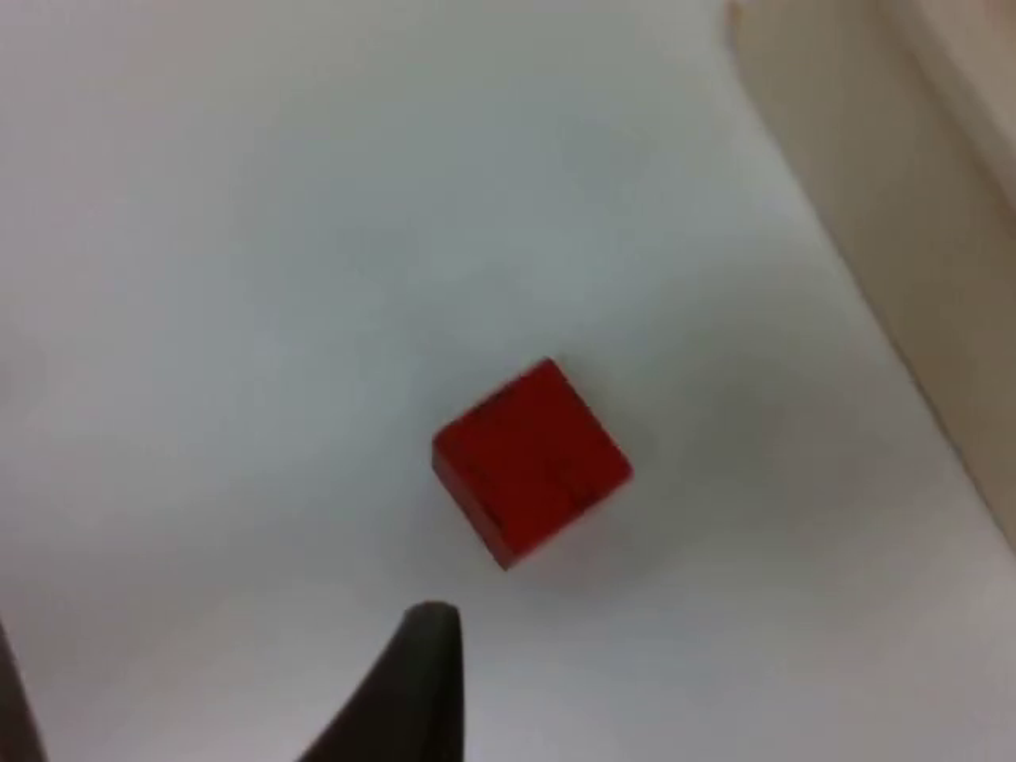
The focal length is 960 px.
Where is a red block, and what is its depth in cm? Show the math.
Location: (532, 461)
Edges: (482, 400), (571, 522)
Span in the image = √((571 - 482)² + (522 - 400)²) = 151 px
Actual span ≈ 4.8 cm
Distance = focal length · actual span / span in the image = 960 · 4.8 / 151 = 30.5 cm
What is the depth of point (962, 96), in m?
0.266
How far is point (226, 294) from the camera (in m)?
0.366
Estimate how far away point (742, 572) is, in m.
0.352
